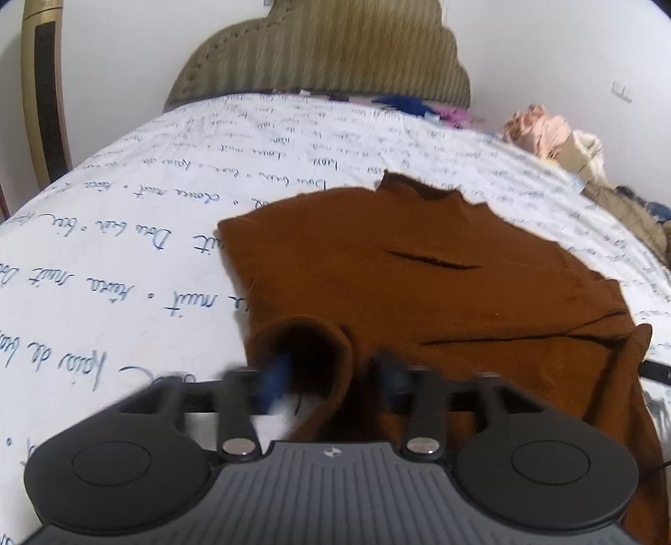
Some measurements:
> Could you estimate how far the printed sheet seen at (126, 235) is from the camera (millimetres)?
232 millimetres
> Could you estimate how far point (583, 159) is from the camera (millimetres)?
776 millimetres
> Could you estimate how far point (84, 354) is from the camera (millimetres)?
150 millimetres
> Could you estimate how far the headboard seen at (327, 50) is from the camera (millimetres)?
1149 millimetres
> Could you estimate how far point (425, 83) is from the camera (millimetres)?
1647 millimetres
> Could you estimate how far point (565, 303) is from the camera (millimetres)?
259 millimetres
